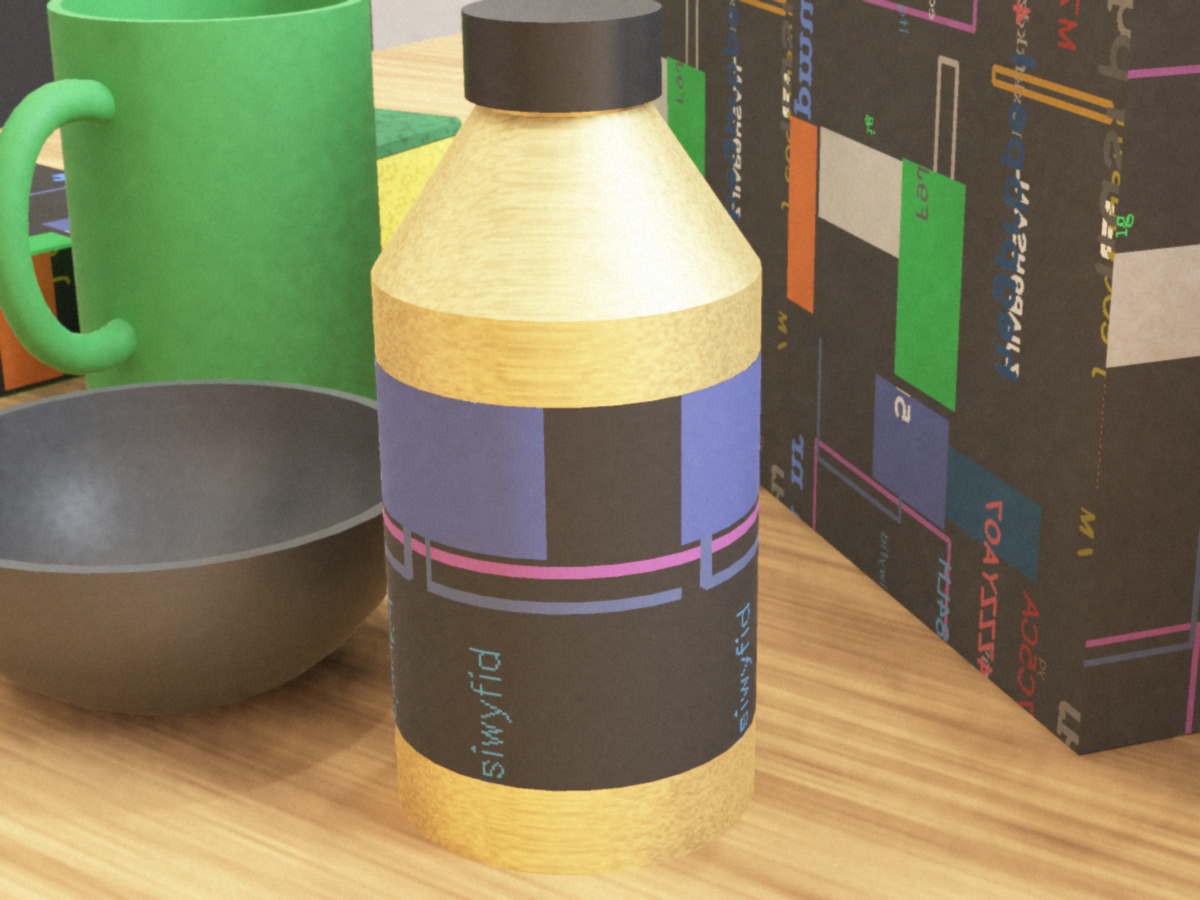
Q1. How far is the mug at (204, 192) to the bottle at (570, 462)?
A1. around 0.222 metres

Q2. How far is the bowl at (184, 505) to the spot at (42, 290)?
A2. around 0.147 metres

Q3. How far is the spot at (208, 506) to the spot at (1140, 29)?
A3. around 0.214 metres

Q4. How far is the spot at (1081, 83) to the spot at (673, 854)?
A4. around 0.139 metres

